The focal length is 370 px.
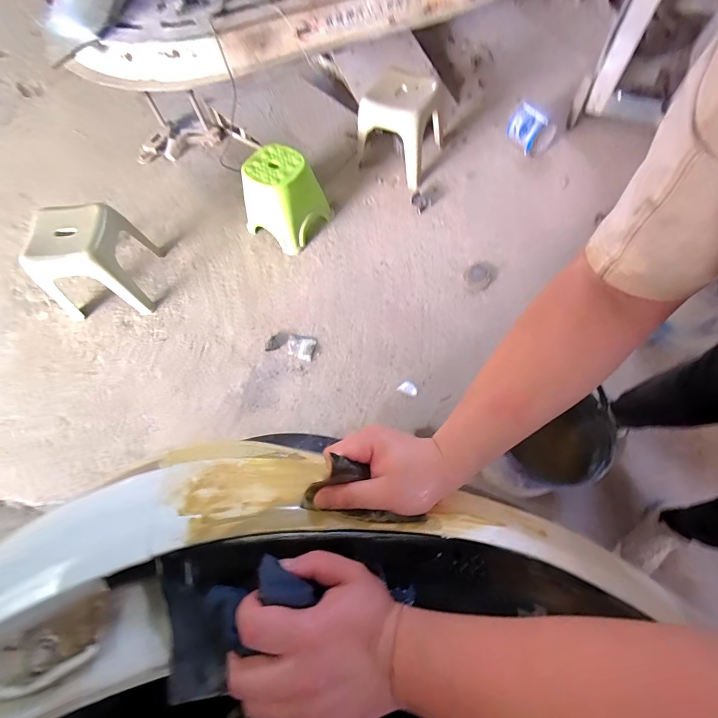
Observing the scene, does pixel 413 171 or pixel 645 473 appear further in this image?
pixel 413 171

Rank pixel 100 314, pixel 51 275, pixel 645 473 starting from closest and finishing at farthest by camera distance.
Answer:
pixel 645 473 → pixel 51 275 → pixel 100 314

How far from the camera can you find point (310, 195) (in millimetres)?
1553

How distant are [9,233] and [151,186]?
0.682 m

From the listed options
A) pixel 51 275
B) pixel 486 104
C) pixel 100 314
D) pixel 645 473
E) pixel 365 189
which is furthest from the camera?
pixel 486 104

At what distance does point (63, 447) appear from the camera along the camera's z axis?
131.2 centimetres

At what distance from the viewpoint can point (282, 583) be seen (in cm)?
25.6

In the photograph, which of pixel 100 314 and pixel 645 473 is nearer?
pixel 645 473

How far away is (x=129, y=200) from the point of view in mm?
1815

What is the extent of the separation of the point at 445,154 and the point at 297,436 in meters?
1.721

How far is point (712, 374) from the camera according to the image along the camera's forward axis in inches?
28.36

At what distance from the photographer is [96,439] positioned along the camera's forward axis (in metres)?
1.312

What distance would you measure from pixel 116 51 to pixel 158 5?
0.679 ft

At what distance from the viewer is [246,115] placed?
1.771 metres

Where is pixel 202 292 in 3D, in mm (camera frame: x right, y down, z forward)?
(-651, -275, 1572)

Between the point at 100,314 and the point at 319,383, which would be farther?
the point at 100,314

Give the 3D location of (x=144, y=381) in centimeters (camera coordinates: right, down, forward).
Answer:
(-79.5, 8.6, 139.6)

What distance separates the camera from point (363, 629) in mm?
249

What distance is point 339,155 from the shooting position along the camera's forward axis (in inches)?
76.12

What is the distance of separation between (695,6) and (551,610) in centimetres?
259.8

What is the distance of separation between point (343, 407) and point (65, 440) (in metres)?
0.988

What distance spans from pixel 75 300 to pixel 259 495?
68.63 inches

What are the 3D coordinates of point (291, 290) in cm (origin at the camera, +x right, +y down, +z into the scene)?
(-27.6, -28.1, 154.5)
